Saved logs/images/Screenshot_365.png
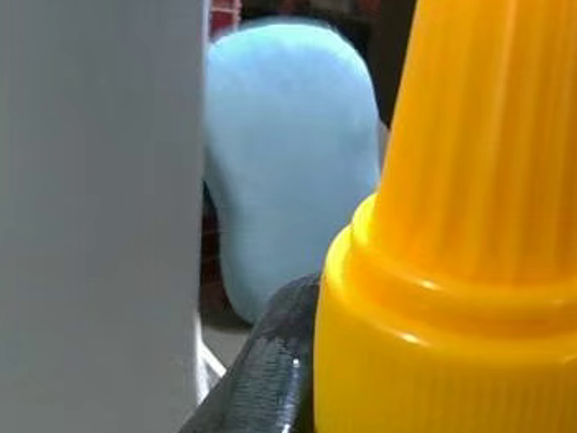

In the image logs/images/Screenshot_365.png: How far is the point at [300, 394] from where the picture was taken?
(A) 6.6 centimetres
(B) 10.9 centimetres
(A) 6.6 centimetres
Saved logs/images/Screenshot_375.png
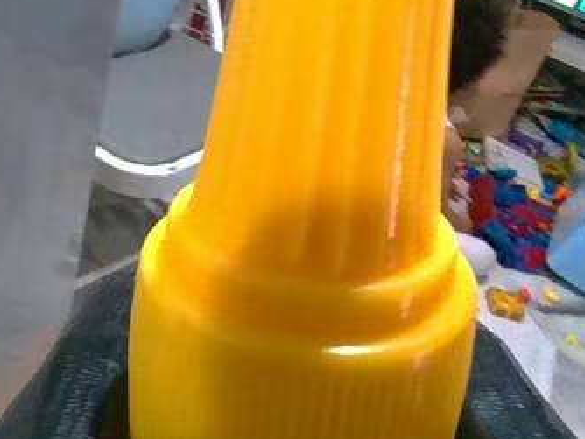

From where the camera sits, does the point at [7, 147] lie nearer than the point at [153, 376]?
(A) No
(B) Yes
(A) No
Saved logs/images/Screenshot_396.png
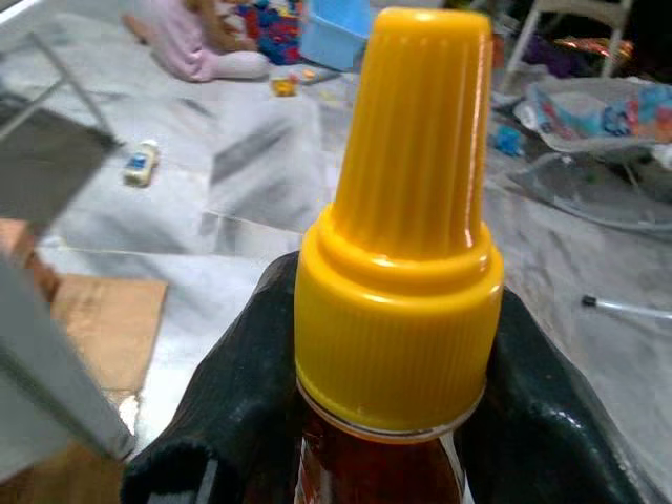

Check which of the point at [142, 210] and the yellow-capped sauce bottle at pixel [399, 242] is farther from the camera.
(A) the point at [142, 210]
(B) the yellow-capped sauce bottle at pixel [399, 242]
(A) the point at [142, 210]
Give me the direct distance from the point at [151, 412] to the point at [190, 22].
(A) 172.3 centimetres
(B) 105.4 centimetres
(B) 105.4 centimetres
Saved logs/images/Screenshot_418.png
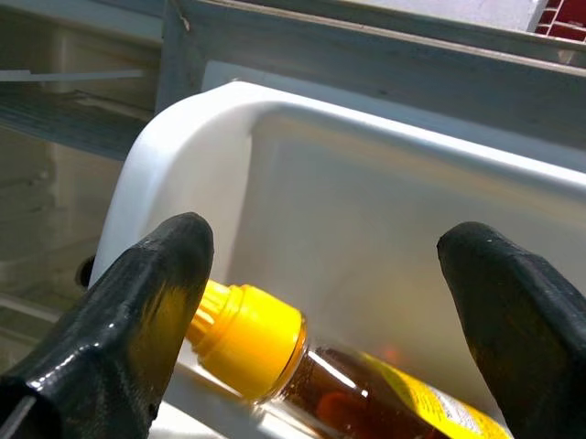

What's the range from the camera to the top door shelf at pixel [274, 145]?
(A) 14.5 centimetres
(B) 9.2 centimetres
(A) 14.5 centimetres
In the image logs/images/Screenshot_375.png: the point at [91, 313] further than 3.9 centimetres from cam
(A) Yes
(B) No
(A) Yes
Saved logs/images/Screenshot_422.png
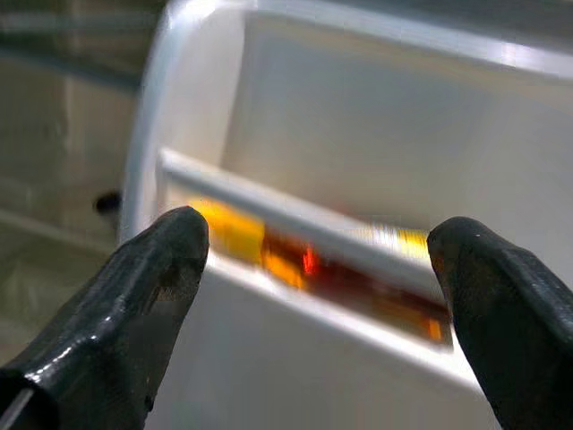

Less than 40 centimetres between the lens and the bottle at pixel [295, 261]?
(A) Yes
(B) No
(A) Yes
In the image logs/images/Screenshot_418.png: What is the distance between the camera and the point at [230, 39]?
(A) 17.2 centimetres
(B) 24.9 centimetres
(A) 17.2 centimetres
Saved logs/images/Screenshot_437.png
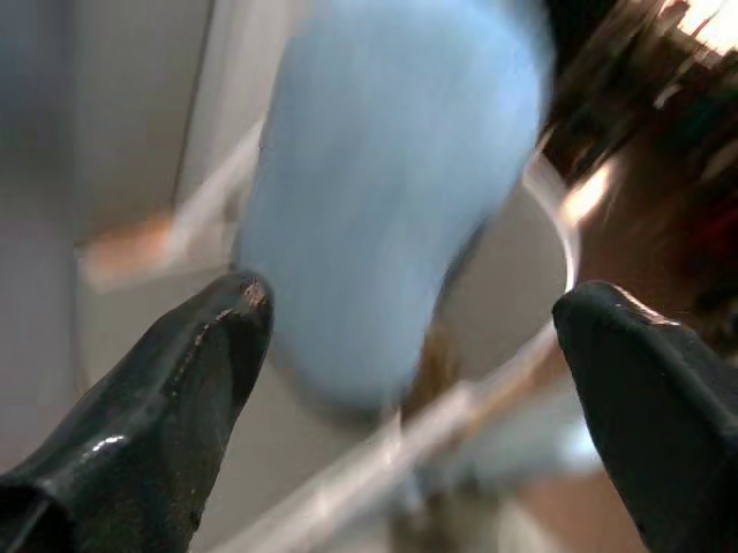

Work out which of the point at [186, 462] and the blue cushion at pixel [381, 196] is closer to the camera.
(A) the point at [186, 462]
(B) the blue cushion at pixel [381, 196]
(A) the point at [186, 462]
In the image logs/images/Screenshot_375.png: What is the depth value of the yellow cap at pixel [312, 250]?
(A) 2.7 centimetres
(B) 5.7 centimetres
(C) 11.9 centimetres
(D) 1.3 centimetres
(B) 5.7 centimetres
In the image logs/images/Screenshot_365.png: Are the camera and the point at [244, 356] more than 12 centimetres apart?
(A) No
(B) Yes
(A) No
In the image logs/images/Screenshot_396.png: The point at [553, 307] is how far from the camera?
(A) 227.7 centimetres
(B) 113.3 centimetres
(B) 113.3 centimetres
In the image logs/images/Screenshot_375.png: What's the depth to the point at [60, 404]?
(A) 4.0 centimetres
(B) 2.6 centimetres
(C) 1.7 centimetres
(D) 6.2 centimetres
(D) 6.2 centimetres
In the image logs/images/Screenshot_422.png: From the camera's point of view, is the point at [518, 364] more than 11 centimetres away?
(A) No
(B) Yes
(A) No
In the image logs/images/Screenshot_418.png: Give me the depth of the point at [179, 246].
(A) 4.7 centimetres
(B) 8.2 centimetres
(B) 8.2 centimetres
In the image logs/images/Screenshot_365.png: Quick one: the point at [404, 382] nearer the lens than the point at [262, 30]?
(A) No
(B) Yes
(B) Yes
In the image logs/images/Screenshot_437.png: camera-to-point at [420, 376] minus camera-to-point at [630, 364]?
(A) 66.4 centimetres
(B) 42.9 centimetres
(B) 42.9 centimetres
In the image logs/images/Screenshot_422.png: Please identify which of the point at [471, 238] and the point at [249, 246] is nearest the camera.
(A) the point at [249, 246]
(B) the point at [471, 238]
(B) the point at [471, 238]
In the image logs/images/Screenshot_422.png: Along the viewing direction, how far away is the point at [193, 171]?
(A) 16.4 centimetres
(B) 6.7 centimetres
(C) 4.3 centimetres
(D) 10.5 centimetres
(A) 16.4 centimetres
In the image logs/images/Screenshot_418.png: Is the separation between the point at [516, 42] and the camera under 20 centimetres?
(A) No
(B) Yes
(B) Yes
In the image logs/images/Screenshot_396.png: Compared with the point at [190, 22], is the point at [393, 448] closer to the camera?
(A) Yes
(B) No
(A) Yes
